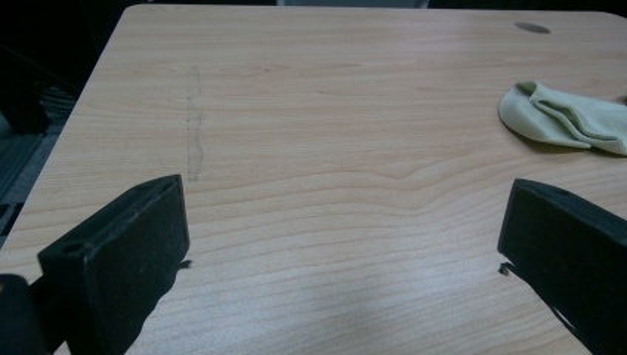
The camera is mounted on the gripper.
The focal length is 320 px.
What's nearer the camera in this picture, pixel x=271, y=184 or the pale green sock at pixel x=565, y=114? Pixel x=271, y=184
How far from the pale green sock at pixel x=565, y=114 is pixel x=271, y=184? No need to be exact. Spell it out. Twenty-three centimetres
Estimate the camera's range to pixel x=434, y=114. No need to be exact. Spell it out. Twenty-six centimetres
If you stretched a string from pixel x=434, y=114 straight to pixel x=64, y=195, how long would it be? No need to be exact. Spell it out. Twenty-five centimetres
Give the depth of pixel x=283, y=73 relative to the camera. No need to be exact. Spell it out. Twenty-nine centimetres
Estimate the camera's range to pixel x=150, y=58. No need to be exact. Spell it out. Twenty-nine centimetres
